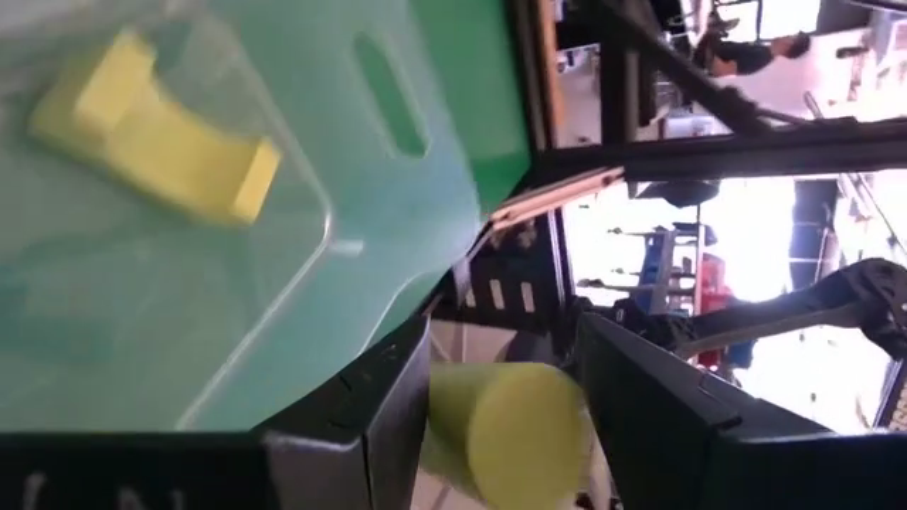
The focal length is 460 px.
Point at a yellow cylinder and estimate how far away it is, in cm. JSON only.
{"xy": [503, 431], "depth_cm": 7.8}
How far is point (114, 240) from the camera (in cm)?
15.5
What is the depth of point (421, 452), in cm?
9.3
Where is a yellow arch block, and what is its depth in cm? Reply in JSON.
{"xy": [158, 129], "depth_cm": 15.0}
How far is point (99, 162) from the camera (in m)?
0.15
